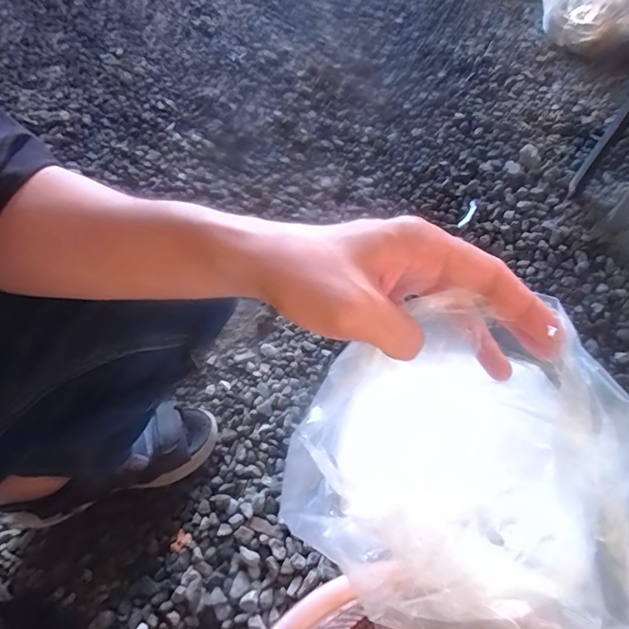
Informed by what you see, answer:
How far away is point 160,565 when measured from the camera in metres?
0.631

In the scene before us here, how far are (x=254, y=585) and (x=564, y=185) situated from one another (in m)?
0.828

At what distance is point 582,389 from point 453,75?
1031 mm

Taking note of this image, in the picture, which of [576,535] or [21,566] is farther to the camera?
[21,566]

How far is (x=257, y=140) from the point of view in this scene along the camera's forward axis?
96.8cm

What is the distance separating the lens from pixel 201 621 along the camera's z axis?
23.47 inches

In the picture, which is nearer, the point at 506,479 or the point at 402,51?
the point at 506,479

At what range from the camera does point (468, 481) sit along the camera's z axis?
1.065 feet

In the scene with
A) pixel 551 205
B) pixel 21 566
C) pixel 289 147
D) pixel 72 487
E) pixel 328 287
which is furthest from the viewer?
pixel 289 147

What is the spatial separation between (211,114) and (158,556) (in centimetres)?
86.3

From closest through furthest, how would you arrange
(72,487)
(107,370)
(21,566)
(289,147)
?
1. (107,370)
2. (72,487)
3. (21,566)
4. (289,147)

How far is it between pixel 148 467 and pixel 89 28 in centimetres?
118.6

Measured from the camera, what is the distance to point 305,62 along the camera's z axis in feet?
3.473

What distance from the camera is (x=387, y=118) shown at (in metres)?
0.964

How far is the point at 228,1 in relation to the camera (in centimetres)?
121.4

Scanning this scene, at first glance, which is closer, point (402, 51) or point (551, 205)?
point (551, 205)

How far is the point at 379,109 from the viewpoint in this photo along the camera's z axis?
97.8 cm

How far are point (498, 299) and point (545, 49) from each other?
3.704 feet

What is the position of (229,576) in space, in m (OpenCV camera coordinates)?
(-0.106, 0.331, 0.612)

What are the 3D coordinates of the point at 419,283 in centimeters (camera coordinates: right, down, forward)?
(6.4, -1.9, 26.5)

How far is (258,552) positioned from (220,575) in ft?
0.177

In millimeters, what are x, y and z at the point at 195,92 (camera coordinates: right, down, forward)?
(-276, -524, 1054)

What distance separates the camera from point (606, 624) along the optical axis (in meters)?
0.229
